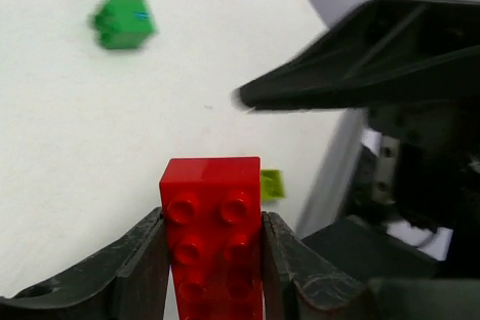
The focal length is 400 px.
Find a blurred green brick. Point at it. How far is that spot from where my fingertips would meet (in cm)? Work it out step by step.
Where the fingertips would meet: at (216, 219), depth ~ 14.9 cm
Blurred green brick: at (123, 23), depth ~ 33.6 cm
Forward = object depth - fingertip depth = 33.6 - 14.9 = 18.7 cm
Right of the fingertips ~ -8.5 cm
Down from the fingertips ~ -14.3 cm
Total distance = sqrt(forward**2 + right**2 + down**2) = sqrt(18.7**2 + (-8.5)**2 + (-14.3)**2) = 25.0 cm
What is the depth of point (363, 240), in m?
0.199
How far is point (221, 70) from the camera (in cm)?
45.0
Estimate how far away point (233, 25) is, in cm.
48.5
